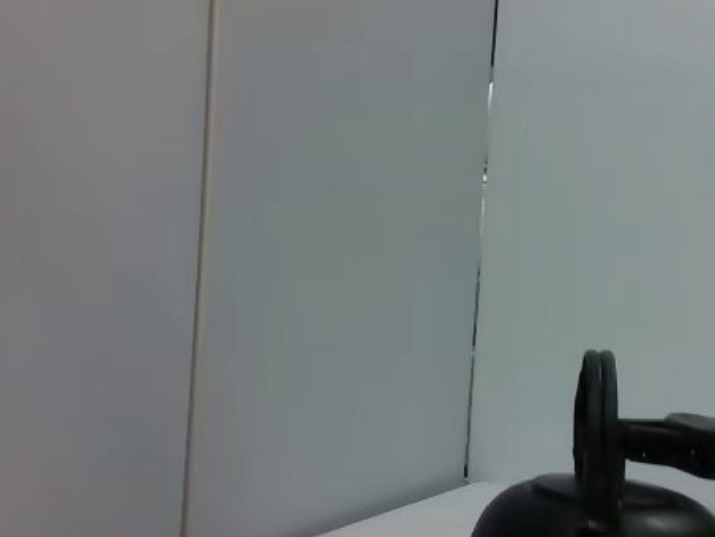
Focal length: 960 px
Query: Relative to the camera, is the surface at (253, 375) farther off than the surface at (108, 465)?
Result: yep
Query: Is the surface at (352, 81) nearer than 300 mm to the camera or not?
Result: nope
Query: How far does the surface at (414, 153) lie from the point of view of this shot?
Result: 849 mm
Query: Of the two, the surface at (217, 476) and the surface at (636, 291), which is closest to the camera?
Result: the surface at (217, 476)
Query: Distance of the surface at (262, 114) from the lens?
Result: 680 mm
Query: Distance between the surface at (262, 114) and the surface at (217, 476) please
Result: 254 mm
